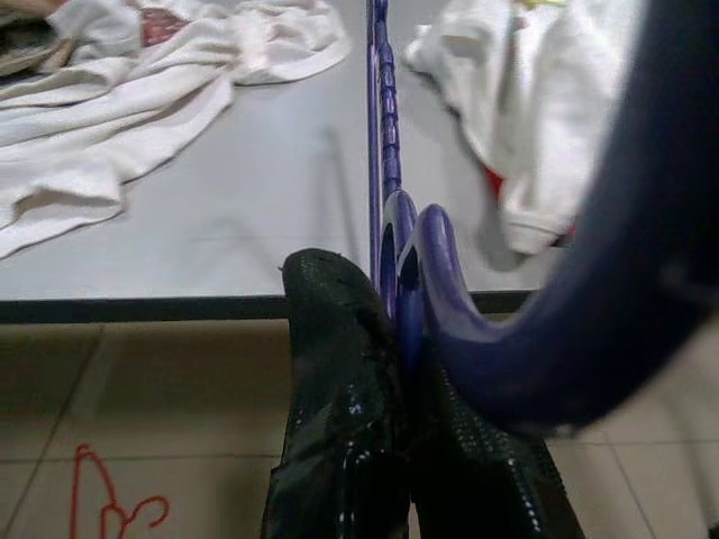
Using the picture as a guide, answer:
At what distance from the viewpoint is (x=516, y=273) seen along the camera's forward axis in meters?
0.230

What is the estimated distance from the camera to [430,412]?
2.51 inches

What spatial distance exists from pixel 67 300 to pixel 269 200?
0.115m

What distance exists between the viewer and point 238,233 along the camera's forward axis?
0.797 feet

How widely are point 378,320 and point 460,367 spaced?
16 millimetres

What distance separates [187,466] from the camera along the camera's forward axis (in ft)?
2.805

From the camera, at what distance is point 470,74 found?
1.135 feet

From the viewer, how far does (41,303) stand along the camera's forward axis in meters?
0.201

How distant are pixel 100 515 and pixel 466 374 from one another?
97.1 centimetres

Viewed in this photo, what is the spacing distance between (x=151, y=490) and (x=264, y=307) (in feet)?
2.634

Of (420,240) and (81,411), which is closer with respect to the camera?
(420,240)

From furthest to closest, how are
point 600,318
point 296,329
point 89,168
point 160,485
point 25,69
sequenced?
point 160,485, point 25,69, point 89,168, point 296,329, point 600,318

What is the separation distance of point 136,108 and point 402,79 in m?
0.232

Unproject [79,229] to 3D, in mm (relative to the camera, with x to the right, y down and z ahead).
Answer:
(-146, -19, 237)

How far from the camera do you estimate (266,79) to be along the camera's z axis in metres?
0.389

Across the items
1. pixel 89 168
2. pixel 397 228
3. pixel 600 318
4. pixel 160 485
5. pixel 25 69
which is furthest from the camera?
pixel 160 485

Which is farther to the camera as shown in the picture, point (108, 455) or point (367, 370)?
point (108, 455)

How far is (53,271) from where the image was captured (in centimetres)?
21.5

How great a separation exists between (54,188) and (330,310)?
0.231m

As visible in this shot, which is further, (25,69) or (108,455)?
(108,455)

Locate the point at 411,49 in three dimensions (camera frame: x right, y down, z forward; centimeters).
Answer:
(5.4, -21.0, 43.8)

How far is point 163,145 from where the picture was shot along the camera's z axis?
0.971ft

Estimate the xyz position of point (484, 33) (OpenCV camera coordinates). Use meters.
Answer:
(0.095, -0.172, 0.332)
